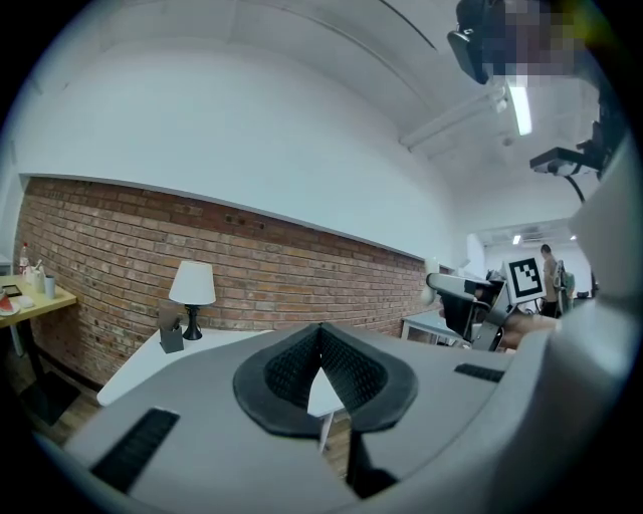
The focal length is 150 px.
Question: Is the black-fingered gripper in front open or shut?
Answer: open

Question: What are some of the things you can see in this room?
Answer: lamp, tables, brick wall, gripper, people

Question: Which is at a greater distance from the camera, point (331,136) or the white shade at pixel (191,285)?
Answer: point (331,136)

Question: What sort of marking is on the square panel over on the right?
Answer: It has a blocky black and white pattern, like a printed tracking marker.

